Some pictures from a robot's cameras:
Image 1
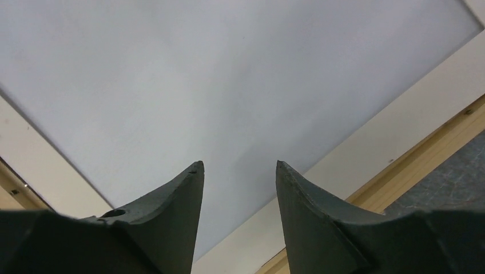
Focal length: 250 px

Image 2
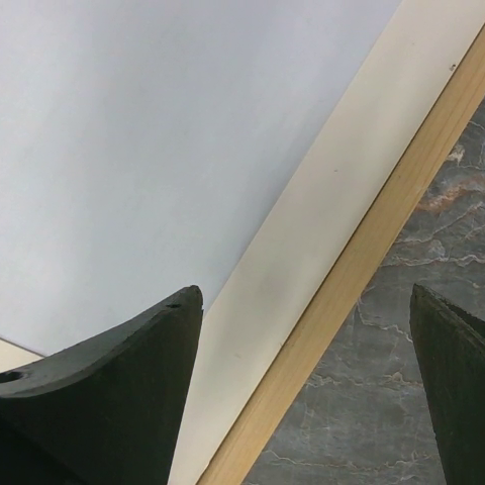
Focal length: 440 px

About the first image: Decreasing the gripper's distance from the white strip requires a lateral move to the left.
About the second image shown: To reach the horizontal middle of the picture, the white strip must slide left.
